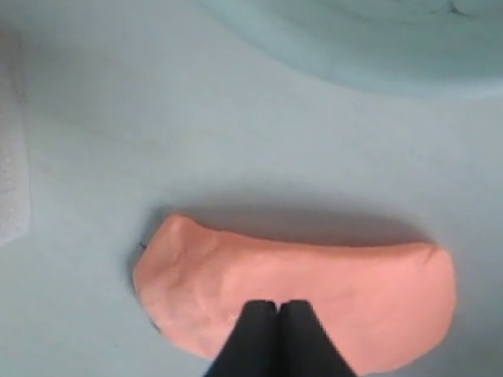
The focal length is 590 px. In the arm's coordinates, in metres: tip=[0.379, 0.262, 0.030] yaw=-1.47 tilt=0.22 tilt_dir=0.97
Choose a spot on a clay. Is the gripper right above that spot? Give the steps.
Clay: at (369, 280)
Where the gripper would land: (301, 275)
Error right in the image ≈ 0.018 m
Error up in the image ≈ -0.001 m
Image right, in the arm's axes = (cos(yaw), sin(yaw)) = (cos(-1.47), sin(-1.47)) = (0.101, -0.995)
Image up, in the arm's axes = (-sin(yaw), cos(yaw)) = (0.995, 0.101)
Move = error right × image right + error up × image up = 0.018 × (0.101, -0.995) + (-0.001) × (0.995, 0.101) = (0.001, -0.018) m
Goal = tip + move = (0.379, 0.262) + (0.001, -0.018) = (0.380, 0.244) m
Length of the move = √(0.001² + (-0.018)²) = 0.018 m
Lined up (within 0.02 m)? 0.018 < 0.02, so yes
